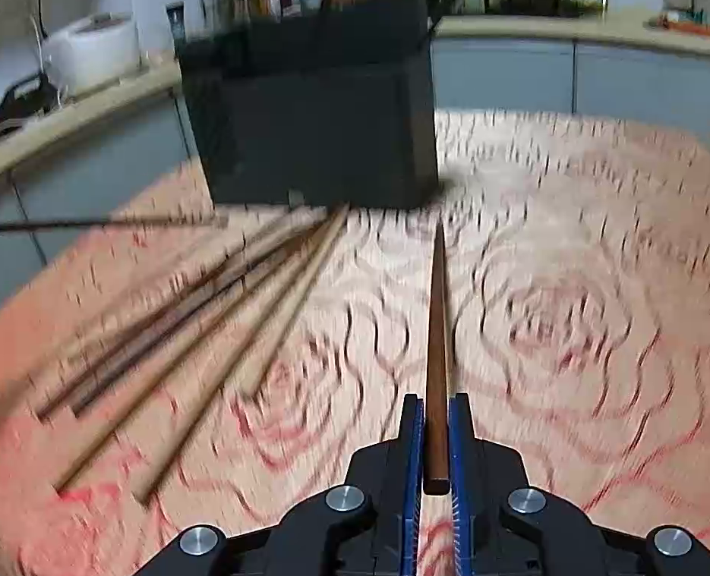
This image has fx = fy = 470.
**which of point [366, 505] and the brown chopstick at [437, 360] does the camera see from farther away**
brown chopstick at [437, 360]

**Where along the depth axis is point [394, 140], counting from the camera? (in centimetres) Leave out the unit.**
32.6

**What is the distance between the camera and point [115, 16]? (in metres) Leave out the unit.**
1.025

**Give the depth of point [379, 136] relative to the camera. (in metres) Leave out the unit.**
0.329

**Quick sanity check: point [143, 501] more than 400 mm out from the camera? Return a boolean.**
false

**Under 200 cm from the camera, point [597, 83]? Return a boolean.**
true

